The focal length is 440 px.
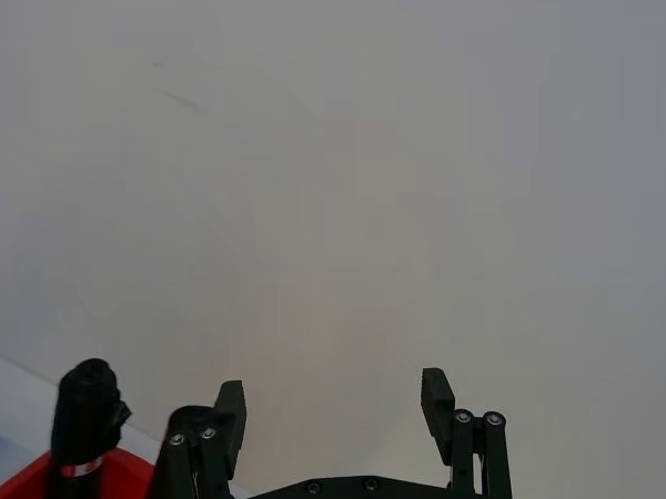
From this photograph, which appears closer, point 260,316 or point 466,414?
point 466,414

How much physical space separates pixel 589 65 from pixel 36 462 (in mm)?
505

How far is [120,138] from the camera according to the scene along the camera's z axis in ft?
1.339

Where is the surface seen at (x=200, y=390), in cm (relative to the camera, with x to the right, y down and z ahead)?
(-13.6, 14.6, 44.6)

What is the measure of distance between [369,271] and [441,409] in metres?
0.233

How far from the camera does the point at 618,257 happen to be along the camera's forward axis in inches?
12.90

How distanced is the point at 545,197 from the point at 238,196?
0.253 m

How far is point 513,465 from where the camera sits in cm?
38.1

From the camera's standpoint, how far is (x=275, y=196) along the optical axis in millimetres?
383

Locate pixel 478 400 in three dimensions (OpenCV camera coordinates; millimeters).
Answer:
(125, 130, 376)

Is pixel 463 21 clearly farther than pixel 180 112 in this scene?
No

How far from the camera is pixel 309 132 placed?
364 mm

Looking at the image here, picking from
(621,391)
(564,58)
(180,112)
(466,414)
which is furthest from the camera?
(180,112)

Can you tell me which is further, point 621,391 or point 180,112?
point 180,112

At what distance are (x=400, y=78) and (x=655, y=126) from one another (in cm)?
18.2

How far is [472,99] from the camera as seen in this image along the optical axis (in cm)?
33.0

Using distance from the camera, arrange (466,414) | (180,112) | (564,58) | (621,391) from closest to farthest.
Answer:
(466,414) → (564,58) → (621,391) → (180,112)

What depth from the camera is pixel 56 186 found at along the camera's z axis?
0.437m

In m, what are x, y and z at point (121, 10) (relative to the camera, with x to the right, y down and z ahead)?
(-0.190, -0.215, 0.383)

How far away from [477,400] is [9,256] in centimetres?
50.7

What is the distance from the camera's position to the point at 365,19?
1.105ft

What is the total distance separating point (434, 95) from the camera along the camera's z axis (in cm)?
33.6

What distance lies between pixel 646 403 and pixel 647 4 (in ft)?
0.950
